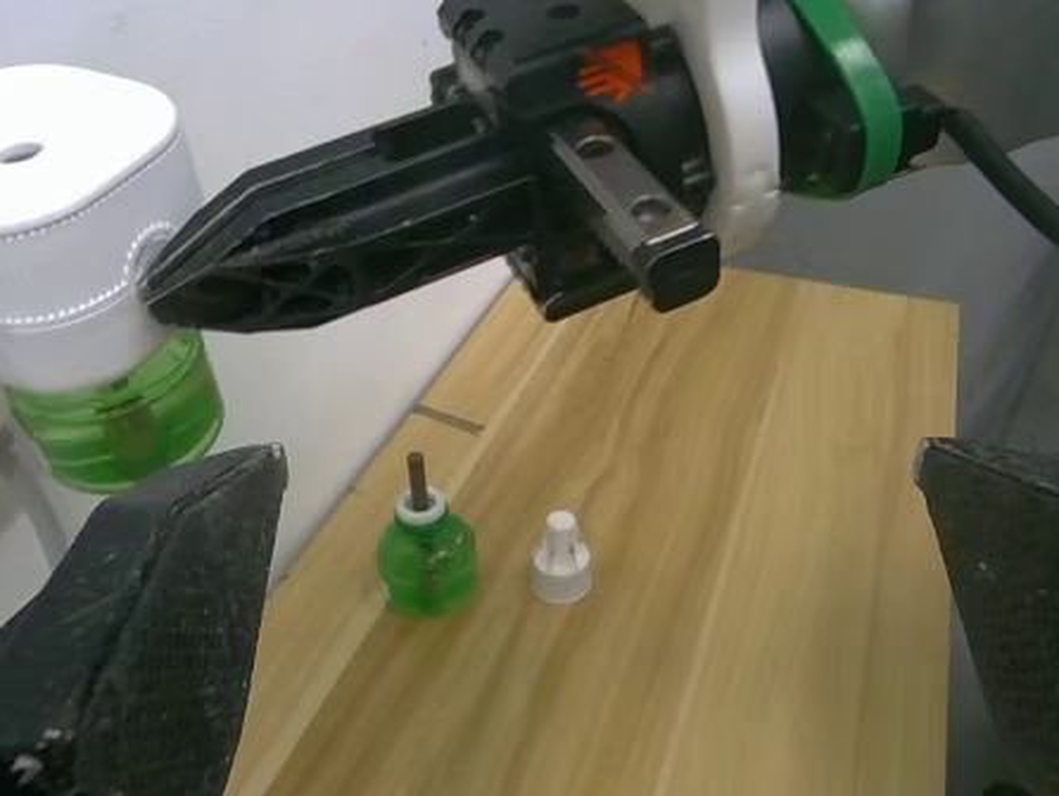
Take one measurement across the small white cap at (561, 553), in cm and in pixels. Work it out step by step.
Actual size: about 4.3 cm
Endpoints: (561, 509), (561, 604)
Size in pixels = 604 - 509 = 95 px
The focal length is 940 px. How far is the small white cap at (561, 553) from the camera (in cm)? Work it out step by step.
Distance from the camera = focal length * actual size / size in pixels = 940 * 4.3 / 95 = 42.5 cm
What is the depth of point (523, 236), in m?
0.18
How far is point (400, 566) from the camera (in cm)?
40.5
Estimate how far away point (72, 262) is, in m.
0.17
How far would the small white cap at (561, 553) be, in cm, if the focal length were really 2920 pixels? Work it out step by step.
Distance from the camera = focal length * actual size / size in pixels = 2920 * 4.3 / 95 = 132.2 cm
